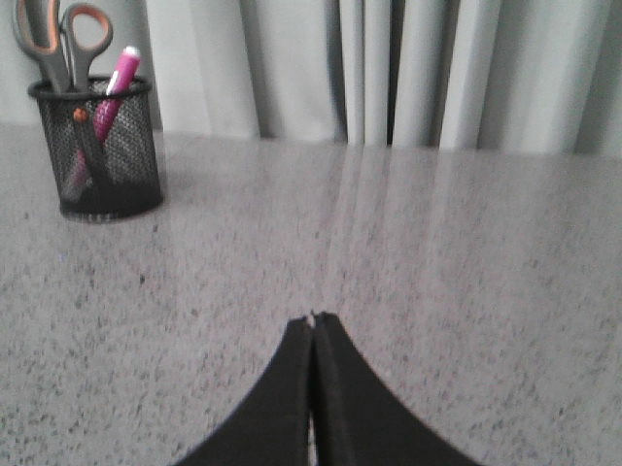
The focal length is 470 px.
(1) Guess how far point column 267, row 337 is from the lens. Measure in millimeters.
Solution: 253 mm.
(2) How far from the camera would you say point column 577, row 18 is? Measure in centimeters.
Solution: 51.9 cm.
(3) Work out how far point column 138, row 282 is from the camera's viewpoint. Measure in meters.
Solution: 0.295 m.
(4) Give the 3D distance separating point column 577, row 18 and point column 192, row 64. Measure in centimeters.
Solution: 43.9 cm.
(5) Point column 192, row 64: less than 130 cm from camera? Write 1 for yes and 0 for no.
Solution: 1
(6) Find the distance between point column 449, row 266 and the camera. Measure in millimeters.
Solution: 324 mm.
